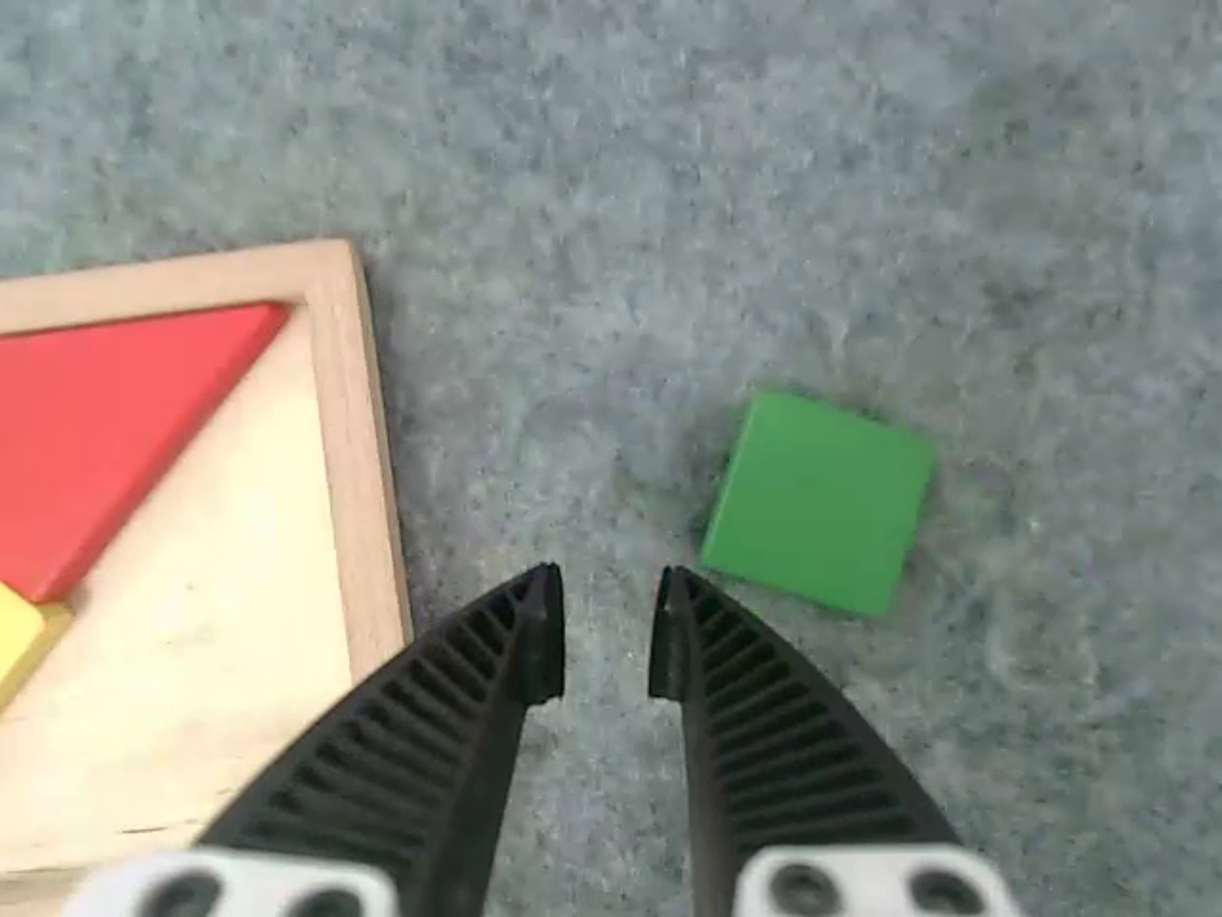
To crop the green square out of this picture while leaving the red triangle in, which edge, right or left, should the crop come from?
right

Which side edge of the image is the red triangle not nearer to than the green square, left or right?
right

